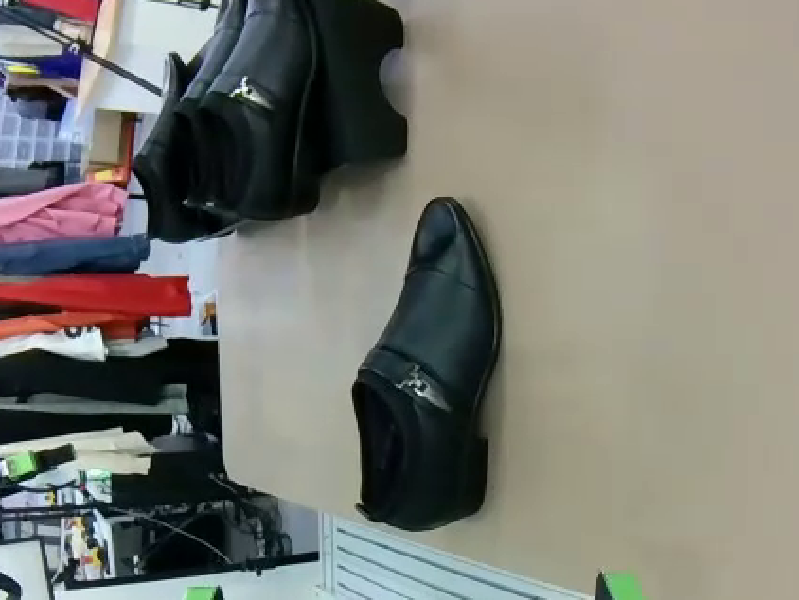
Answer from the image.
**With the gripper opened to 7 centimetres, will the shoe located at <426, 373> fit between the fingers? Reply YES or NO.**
NO

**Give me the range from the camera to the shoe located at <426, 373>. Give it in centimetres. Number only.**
52.6

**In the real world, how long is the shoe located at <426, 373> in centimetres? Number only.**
27.5

